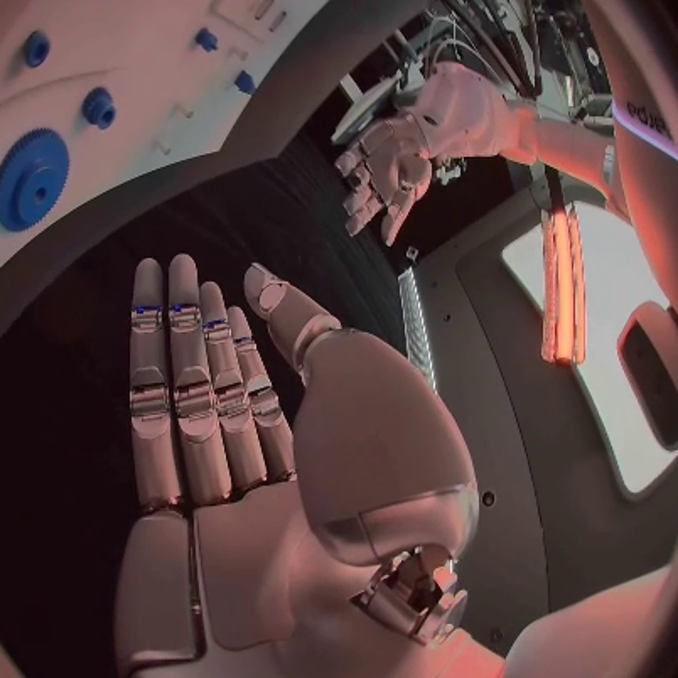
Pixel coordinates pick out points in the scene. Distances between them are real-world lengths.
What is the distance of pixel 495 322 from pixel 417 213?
140.8 centimetres

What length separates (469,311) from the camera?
1.928 m

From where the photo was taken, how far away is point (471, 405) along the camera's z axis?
149.0 cm

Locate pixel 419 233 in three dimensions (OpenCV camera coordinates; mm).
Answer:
(1008, -1038, 2641)

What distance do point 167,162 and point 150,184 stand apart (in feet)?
0.104

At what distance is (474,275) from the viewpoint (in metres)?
2.094

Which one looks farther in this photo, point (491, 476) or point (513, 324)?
point (513, 324)

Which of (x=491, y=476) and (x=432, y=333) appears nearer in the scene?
(x=491, y=476)

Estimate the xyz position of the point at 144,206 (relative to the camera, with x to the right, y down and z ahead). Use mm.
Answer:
(-254, -147, 211)

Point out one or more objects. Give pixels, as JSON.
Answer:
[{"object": "board", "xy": [147, 69]}, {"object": "disc", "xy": [32, 177]}]

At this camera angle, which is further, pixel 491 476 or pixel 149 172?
pixel 491 476

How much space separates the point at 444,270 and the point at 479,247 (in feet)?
1.565

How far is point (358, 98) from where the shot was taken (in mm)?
1184

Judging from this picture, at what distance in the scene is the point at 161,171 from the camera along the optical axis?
19.5 cm

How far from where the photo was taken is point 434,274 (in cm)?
249.1

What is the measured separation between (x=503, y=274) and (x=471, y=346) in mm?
752

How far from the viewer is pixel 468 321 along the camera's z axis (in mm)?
1884

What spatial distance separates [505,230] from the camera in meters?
2.122
